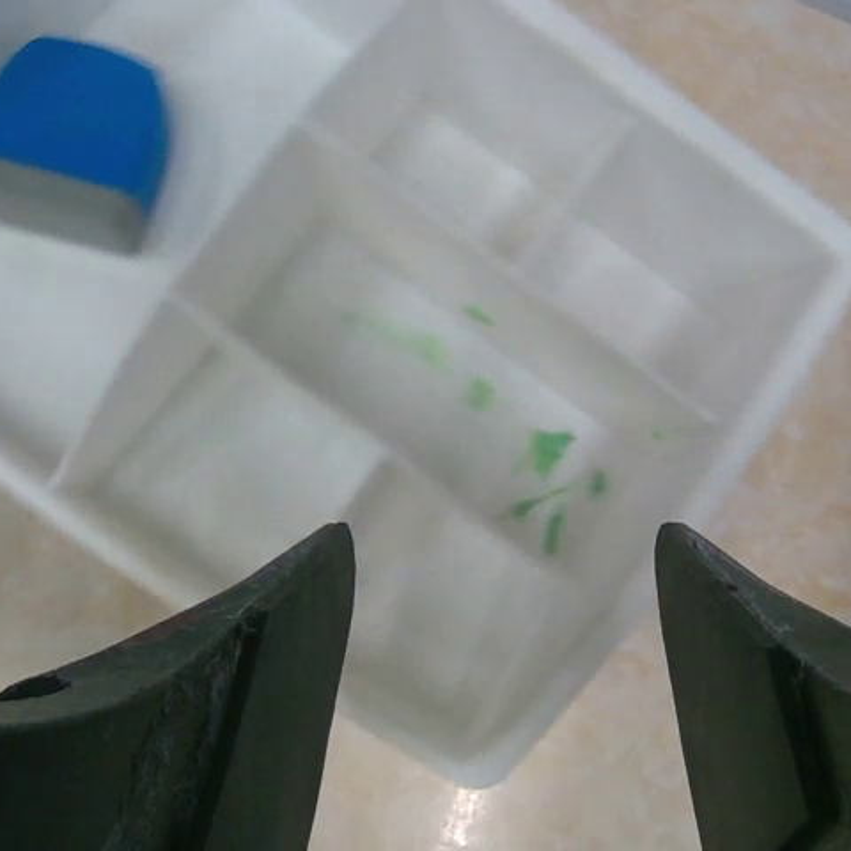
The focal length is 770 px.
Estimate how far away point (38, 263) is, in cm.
21.4
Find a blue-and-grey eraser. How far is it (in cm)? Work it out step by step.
Pixel: (68, 146)
Edge pixels: (41, 231), (102, 47)
Size in pixels = sqrt((102 - 41)**2 + (231 - 47)**2) = 194 px
Actual size ~ 5.4 cm
Distance = focal length * actual size / size in pixels = 770 * 5.4 / 194 = 21.4 cm
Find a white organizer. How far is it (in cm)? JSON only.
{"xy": [476, 265], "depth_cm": 20.0}
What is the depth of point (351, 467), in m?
0.219
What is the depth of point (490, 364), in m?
0.231
